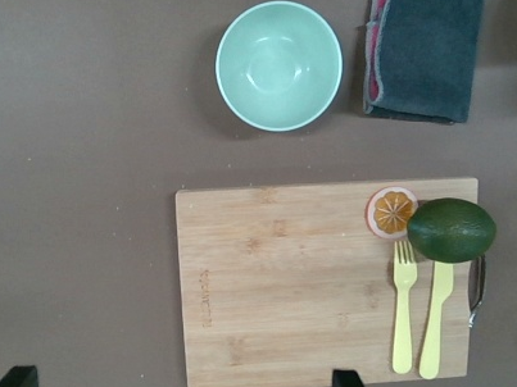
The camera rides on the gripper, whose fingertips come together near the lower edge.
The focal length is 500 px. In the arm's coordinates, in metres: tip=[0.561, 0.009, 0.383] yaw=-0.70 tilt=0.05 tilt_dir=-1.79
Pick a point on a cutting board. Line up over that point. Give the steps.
Cutting board: pixel (286, 274)
Going straight down, the gripper lands at: (201, 201)
Gap right in the picture ≈ 0.092 m
Gap up in the picture ≈ -0.083 m
Picture right, in the arm's axes = (cos(yaw), sin(yaw)) = (cos(-0.70), sin(-0.70)) = (0.765, -0.644)
Picture up, in the arm's axes = (-sin(yaw), cos(yaw)) = (0.644, 0.765)
Move = gap right × picture right + gap up × picture up = 0.092 × (0.765, -0.644) + (-0.083) × (0.644, 0.765) = (0.017, -0.123) m
New position = tip + move = (0.561, 0.009) + (0.017, -0.123) = (0.578, -0.114) m
Distance to move = √(0.017² + (-0.123)²) = 0.124 m
Lined up already (within 0.02 m)? 0.124 ≥ 0.02, so no
